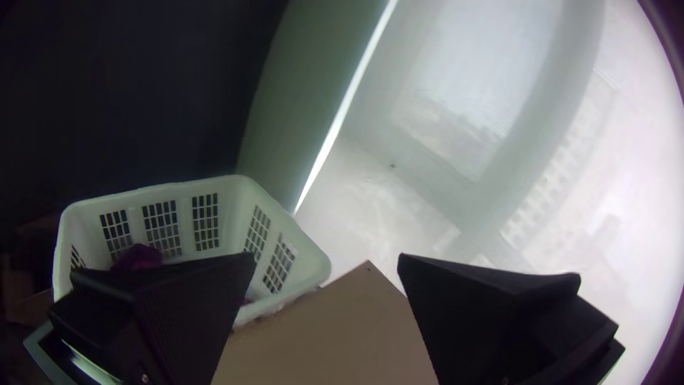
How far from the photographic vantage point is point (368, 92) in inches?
26.33

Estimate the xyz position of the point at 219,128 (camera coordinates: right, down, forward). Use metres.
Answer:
(-0.523, -0.339, 1.104)

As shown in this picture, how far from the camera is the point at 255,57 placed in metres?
0.971

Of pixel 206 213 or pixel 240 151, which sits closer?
pixel 206 213

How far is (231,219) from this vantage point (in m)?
0.703

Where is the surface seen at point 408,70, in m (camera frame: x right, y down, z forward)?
(0.223, -0.339, 0.567)

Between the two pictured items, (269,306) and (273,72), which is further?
(273,72)

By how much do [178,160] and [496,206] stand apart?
1281 mm

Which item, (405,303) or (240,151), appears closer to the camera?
(405,303)

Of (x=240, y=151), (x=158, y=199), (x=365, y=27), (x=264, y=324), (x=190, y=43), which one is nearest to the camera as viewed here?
(x=264, y=324)

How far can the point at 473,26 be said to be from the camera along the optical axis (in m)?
0.416

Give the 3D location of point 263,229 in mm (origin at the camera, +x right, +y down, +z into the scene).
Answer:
(-163, 87, 643)

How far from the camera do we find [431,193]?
589mm

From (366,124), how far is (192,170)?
93.5 centimetres

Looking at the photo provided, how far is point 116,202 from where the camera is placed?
1.434 feet

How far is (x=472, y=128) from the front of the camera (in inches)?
19.09

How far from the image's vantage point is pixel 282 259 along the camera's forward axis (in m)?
0.600

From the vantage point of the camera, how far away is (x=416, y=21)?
513 millimetres

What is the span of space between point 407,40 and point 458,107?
0.775 ft

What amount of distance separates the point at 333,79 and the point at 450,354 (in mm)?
819

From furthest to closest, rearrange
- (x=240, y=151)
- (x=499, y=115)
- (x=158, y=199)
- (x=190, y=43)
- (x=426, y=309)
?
(x=240, y=151), (x=190, y=43), (x=158, y=199), (x=499, y=115), (x=426, y=309)

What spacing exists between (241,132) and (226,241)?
0.689 metres

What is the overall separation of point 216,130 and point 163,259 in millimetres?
726
